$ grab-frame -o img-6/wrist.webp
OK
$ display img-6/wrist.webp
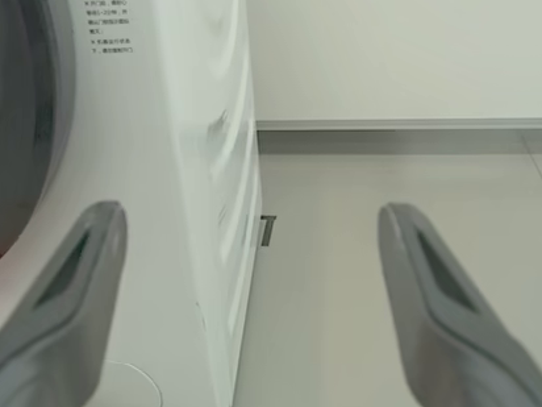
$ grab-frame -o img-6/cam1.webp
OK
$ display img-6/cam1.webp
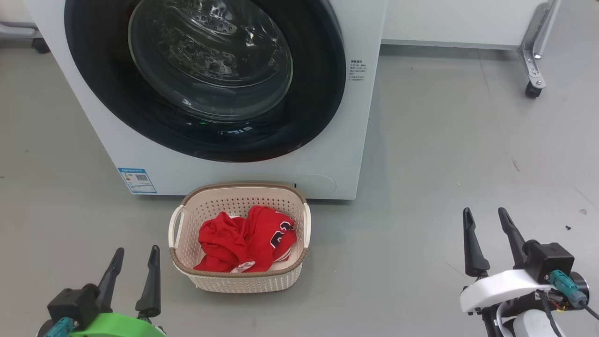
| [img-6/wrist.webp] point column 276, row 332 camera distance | 87 centimeters |
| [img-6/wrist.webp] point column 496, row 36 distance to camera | 111 centimeters |
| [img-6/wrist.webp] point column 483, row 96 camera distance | 116 centimeters |
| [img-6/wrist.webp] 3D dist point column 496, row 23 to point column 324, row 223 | 43 centimeters |
